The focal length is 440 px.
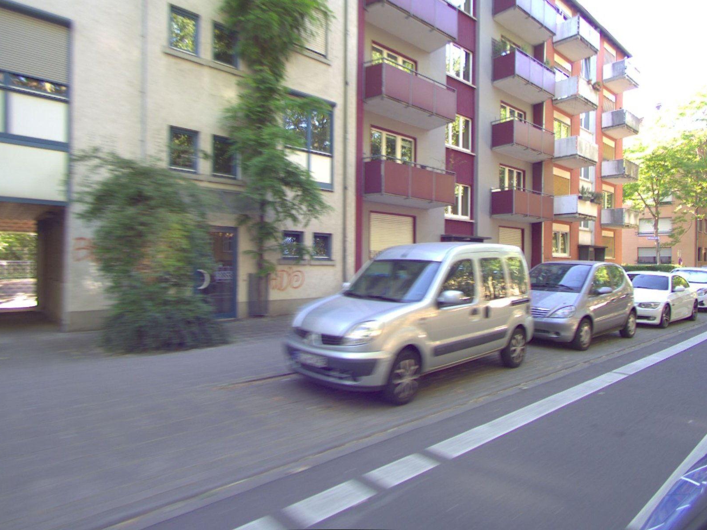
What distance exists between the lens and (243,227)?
1080 cm

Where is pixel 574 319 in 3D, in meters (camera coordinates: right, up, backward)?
(3.88, -0.93, -7.82)

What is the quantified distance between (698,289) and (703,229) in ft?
120

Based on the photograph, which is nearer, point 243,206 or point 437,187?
point 243,206

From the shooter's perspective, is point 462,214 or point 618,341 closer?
point 618,341

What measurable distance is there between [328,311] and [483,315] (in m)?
2.14

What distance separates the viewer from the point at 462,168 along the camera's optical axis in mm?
17995

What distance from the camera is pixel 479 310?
567 cm

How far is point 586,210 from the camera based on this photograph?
843 inches

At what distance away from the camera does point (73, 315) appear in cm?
836

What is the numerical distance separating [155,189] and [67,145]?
2.53m

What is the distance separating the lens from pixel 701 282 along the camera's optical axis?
15.5m

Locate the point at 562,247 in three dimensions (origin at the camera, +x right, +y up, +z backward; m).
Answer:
(10.68, 0.84, -22.76)

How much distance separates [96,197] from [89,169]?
1723 millimetres

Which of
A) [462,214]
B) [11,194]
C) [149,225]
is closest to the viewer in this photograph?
[149,225]

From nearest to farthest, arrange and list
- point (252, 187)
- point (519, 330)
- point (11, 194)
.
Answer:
point (519, 330)
point (11, 194)
point (252, 187)

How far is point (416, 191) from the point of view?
14.1m

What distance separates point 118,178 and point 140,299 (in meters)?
2.14

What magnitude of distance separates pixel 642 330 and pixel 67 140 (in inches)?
507

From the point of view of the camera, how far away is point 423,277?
252 inches

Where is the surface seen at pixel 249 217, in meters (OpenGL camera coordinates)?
(-2.53, 1.11, -10.61)

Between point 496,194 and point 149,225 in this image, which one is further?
point 496,194

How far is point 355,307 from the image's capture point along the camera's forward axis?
16.2ft
